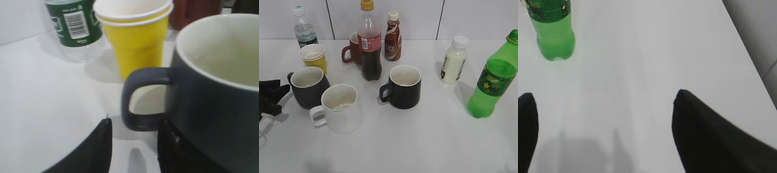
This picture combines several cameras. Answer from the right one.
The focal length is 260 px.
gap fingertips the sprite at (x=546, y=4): 21.4cm
